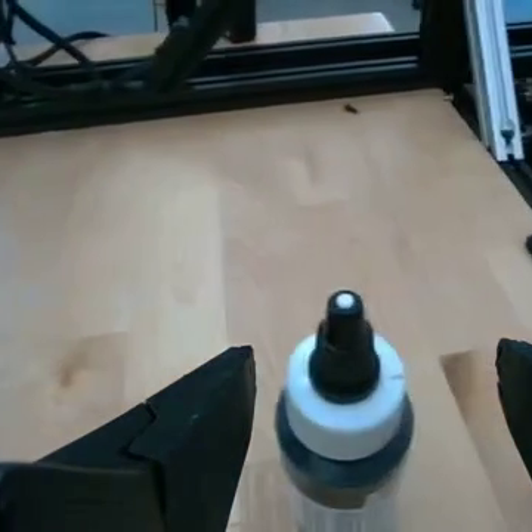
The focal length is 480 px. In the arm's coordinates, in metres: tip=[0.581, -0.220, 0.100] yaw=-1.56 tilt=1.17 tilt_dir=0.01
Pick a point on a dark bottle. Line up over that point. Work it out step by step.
Dark bottle: at (346, 421)
Spot straight below the gripper: (357, 499)
Error right in the picture ≈ -0.007 m
Error up in the picture ≈ -0.019 m (measured parallel to the ground, though from here the point appears above the landing spot)
Picture right, in the arm's axes = (cos(yaw), sin(yaw)) = (cos(-1.56), sin(-1.56)) = (0.011, -1.000)
Picture up, in the arm's axes = (-sin(yaw), cos(yaw)) = (1.000, 0.011)
Move = error right × picture right + error up × picture up = -0.007 × (0.011, -1.000) + (-0.019) × (1.000, 0.011) = (-0.019, 0.007) m
Target = tip + move = (0.581, -0.220) + (-0.019, 0.007) = (0.562, -0.213) m
Distance to move = √((-0.019)² + 0.007²) = 0.02025 m
Lined up already (within 0.02 m)? 0.02025 ≥ 0.02, so no
